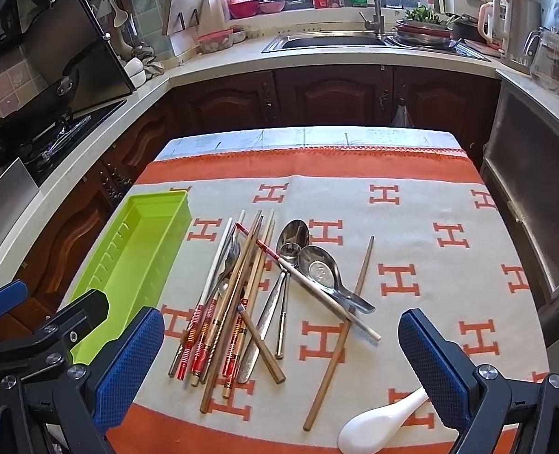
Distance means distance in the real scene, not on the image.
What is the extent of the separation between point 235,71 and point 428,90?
605mm

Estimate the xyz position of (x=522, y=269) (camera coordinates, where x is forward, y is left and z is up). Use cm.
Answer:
(27.3, -32.4, -5.5)

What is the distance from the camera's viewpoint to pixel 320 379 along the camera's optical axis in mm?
242

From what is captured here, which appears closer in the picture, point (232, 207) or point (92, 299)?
point (92, 299)

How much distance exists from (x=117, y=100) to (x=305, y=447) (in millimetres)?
1007

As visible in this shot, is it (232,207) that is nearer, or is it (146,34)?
(232,207)

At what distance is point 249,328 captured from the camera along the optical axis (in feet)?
0.922

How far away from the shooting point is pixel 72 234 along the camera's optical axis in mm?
495

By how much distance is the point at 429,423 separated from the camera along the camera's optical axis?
188 mm

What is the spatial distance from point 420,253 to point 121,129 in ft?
2.317

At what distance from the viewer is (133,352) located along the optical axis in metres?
0.083

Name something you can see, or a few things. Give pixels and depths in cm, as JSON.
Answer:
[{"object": "single brown chopstick", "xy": [340, 341], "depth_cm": 26.4}, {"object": "white ceramic spoon", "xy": [380, 425], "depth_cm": 18.5}]

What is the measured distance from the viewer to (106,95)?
780 mm

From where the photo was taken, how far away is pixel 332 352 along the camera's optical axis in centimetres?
26.0

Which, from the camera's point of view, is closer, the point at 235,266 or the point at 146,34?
the point at 235,266

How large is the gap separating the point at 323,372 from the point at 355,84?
0.799 meters

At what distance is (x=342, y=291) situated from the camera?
294mm

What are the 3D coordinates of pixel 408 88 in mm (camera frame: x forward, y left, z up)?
(741, -397, 430)
